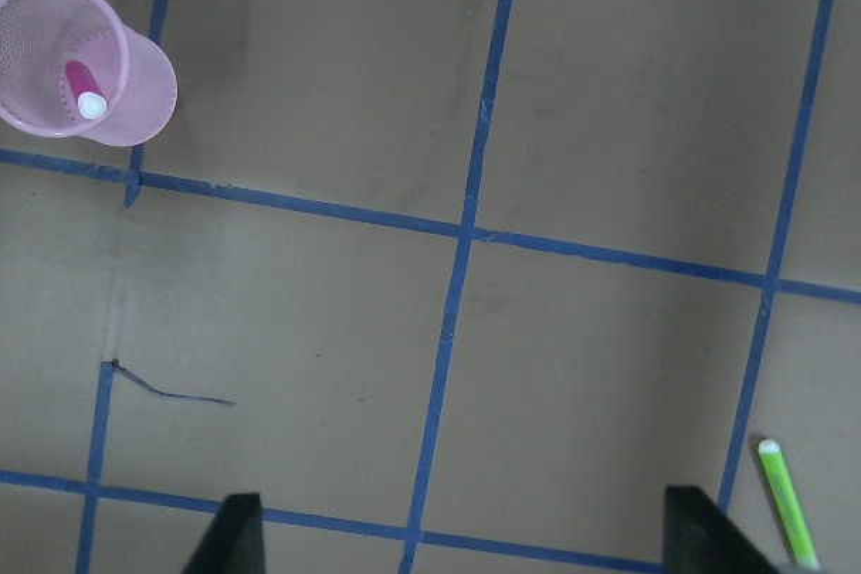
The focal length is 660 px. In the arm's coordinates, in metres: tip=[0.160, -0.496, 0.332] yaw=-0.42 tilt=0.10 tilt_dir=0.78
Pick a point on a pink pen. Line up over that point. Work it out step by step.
Pink pen: at (90, 101)
Going straight down, the gripper lands at: (411, 336)
Gap right in the image ≈ -0.179 m
Gap up in the image ≈ 0.150 m
Image right, in the arm's axes = (cos(yaw), sin(yaw)) = (cos(-0.42), sin(-0.42)) = (0.913, -0.408)
Image up, in the arm's axes = (-sin(yaw), cos(yaw)) = (0.408, 0.913)
Move = gap right × image right + gap up × image up = -0.179 × (0.913, -0.408) + 0.150 × (0.408, 0.913) = (-0.102, 0.210) m
Goal = tip + move = (0.160, -0.496) + (-0.102, 0.210) = (0.058, -0.286) m
Distance to move = √((-0.102)² + 0.210²) = 0.233 m
Lined up to begin with (within 0.02 m)? 0.233 ≥ 0.02, so no
